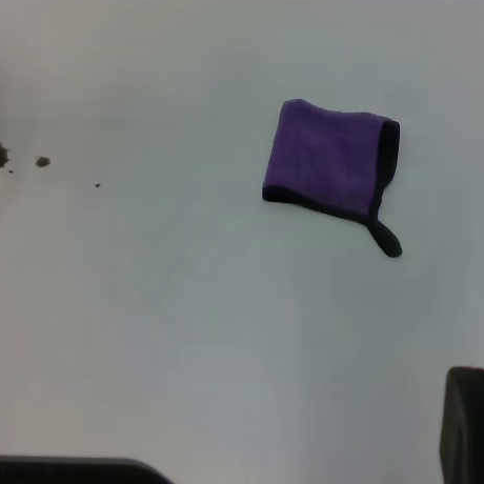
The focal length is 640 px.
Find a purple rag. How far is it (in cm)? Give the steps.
Pixel: (327, 160)
Opposite edges: (270, 158), (386, 186)
Size in the image = √((386 − 270)² + (186 − 158)²) = 119 px
Real size ≈ 11.0 cm
Distance = focal length × real size / size in the image = 640 × 11.0 / 119 = 59.2 cm
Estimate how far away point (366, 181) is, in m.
0.574
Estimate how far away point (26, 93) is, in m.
0.653
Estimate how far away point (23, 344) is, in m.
0.509
